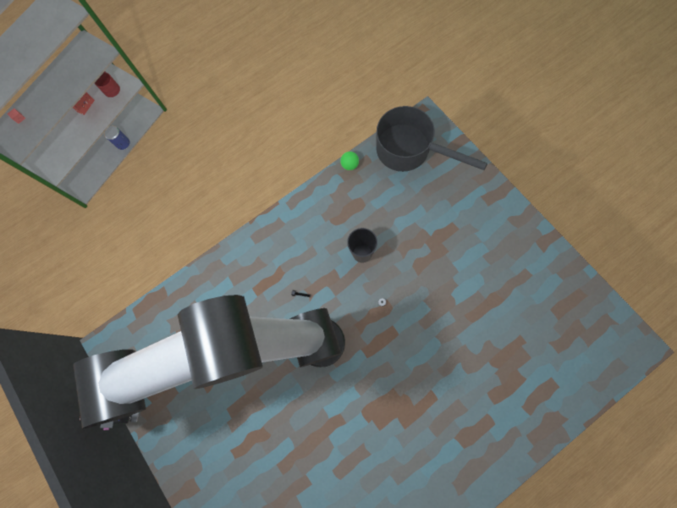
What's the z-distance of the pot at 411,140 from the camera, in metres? The pot at 411,140 has a depth from the camera of 1.32 m.
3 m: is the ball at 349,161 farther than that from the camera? No
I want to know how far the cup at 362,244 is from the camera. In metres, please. The cup at 362,244 has a depth from the camera of 1.24 m.
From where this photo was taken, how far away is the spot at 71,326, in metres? The spot at 71,326 lies at roughly 1.92 m from the camera.
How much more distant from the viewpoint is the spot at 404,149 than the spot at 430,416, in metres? The spot at 404,149 is more remote from the camera than the spot at 430,416 by 0.20 m.
